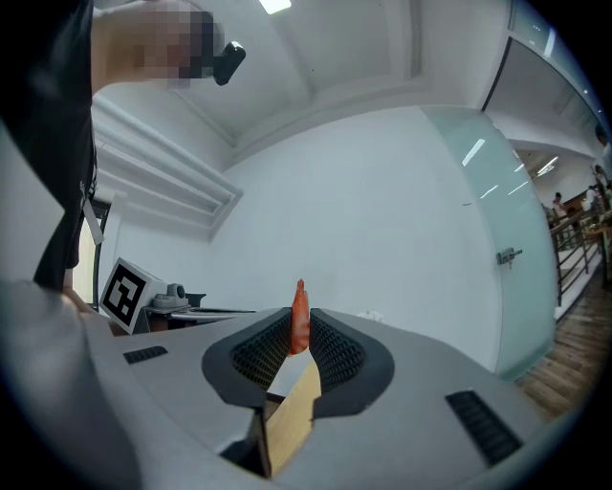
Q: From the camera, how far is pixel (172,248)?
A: I'd estimate 110.4cm.
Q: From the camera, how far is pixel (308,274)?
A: I'd estimate 101.7cm.
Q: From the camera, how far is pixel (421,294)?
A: I'd estimate 71.8cm.
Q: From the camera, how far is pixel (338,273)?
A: I'd estimate 94.1cm.
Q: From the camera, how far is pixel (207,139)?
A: I'd estimate 142.3cm.
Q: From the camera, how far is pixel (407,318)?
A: I'd estimate 72.1cm.
